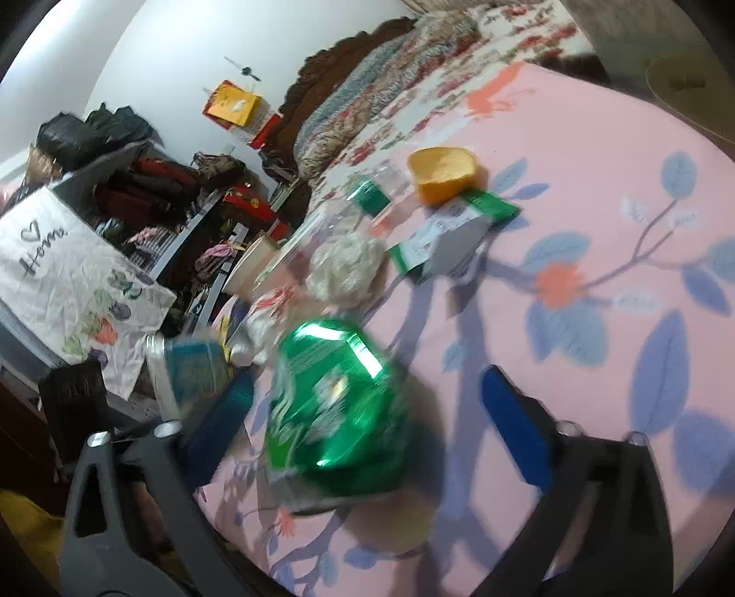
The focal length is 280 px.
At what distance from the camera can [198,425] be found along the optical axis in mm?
74

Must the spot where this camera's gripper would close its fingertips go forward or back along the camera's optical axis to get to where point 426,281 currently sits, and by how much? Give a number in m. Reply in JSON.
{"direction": "forward", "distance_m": 0.063}

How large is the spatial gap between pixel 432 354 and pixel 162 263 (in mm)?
1686

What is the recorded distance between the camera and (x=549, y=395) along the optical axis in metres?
0.10

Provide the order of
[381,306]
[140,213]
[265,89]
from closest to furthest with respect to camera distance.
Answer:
[381,306], [140,213], [265,89]

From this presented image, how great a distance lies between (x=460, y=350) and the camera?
0.468ft

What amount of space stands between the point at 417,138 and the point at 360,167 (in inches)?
17.81

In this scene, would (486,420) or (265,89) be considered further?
(265,89)

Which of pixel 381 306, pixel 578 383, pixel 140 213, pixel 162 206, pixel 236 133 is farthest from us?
pixel 236 133

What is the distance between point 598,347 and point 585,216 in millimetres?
77

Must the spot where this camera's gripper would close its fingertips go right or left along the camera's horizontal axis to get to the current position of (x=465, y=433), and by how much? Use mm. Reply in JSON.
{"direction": "right", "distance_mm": 44}

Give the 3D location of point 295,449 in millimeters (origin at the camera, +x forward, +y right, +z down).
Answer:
(110, -32, 69)

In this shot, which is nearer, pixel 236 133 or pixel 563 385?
pixel 563 385

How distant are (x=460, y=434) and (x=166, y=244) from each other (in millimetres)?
1928

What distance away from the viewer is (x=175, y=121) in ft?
5.78

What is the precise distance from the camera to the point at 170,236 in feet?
5.00

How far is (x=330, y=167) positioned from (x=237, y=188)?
1267 millimetres

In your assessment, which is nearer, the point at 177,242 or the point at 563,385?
the point at 563,385

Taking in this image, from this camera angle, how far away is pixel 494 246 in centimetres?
16.2

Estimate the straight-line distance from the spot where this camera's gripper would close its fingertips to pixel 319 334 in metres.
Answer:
0.04

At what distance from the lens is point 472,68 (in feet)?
2.15

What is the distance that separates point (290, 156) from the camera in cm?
214.6

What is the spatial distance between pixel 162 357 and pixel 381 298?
0.17m

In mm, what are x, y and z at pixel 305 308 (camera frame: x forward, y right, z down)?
(249, -55, 12)

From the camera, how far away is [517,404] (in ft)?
0.26

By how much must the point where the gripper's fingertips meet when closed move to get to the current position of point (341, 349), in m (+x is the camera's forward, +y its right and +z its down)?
(0.013, -0.014, -0.009)

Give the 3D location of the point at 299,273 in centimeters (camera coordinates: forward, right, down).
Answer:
(27.1, -6.6, -2.1)
